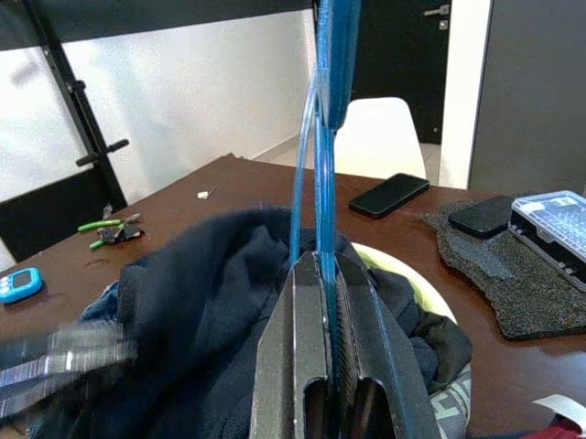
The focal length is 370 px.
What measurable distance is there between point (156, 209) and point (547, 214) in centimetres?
72.6

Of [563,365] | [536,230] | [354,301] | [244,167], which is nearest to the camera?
[354,301]

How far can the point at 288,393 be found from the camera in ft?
0.210

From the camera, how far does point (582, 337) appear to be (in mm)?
352

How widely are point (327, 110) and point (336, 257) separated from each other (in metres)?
0.037

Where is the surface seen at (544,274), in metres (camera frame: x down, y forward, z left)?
(0.073, 0.431, -0.296)

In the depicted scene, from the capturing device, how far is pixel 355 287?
3.30 inches

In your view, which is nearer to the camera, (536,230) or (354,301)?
(354,301)

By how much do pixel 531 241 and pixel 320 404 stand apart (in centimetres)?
50.5

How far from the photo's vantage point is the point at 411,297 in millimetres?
306

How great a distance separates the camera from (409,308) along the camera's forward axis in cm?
29.7

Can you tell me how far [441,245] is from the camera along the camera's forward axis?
51.6 centimetres

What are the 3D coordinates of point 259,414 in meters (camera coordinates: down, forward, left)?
(0.035, 0.063, 0.006)

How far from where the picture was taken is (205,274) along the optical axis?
0.741 feet

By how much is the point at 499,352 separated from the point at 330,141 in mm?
356

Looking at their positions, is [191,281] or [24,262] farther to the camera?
[24,262]

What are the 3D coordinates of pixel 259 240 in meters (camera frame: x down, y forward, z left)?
(0.020, 0.264, 0.024)

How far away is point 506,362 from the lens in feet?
1.127

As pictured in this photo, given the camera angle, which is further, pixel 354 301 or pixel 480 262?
pixel 480 262

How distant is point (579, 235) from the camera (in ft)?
1.396

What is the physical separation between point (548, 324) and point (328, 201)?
1.277 feet

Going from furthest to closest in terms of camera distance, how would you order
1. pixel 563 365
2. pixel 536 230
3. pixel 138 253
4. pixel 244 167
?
pixel 244 167, pixel 138 253, pixel 536 230, pixel 563 365
